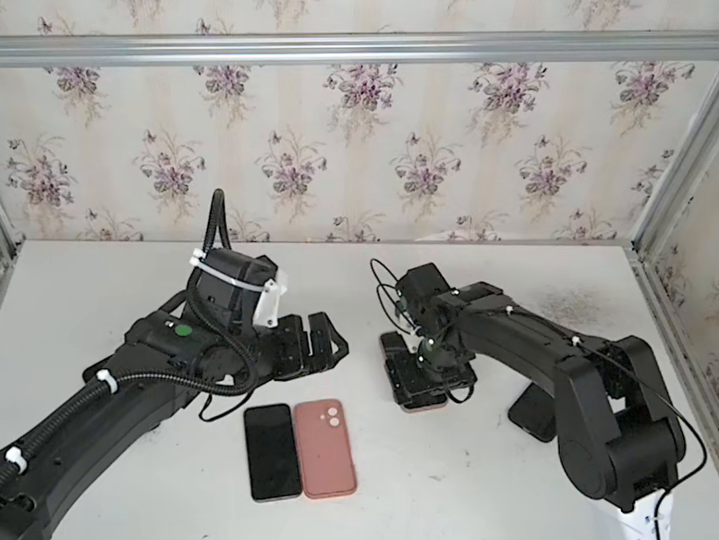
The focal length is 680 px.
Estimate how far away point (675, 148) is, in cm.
115.4
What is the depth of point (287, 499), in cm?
92.3
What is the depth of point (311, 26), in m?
1.01
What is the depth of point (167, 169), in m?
1.19
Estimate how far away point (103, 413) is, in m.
0.52
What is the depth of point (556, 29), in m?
1.01
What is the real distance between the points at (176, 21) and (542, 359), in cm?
73.4
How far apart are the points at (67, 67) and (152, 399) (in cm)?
72.3
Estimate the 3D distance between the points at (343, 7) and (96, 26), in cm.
37.1
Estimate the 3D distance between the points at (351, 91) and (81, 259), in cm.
57.5
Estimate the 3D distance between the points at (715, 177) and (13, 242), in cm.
122.5
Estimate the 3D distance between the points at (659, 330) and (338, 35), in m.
0.72
